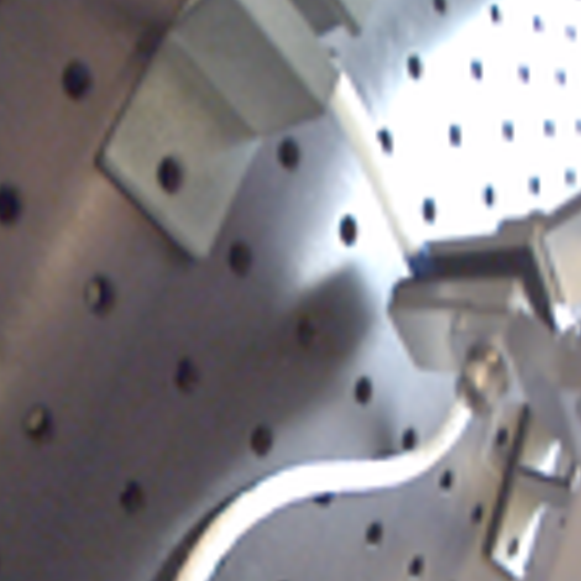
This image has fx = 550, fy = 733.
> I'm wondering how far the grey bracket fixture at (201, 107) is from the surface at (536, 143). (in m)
roughly 0.153 meters
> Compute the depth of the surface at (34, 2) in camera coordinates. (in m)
Approximately 0.101 meters.
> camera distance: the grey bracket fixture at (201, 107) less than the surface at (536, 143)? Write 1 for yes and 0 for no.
1
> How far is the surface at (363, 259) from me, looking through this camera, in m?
Roughly 0.155 meters from the viewpoint.
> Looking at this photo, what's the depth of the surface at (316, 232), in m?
Roughly 0.145 meters.
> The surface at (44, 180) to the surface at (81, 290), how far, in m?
0.019 meters
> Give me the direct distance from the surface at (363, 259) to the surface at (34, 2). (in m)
It comes to 0.100 meters.
